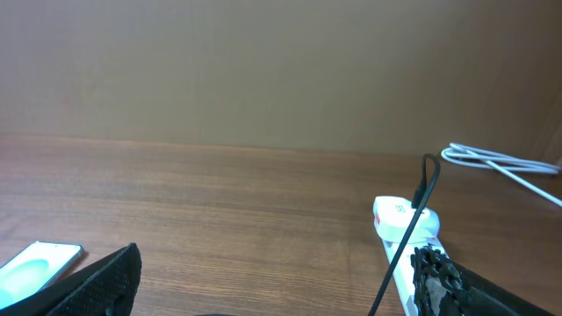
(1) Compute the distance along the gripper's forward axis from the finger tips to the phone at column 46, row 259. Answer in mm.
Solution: 172 mm
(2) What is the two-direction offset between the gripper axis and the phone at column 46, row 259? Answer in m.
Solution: left: 0.267 m / down: 0.170 m
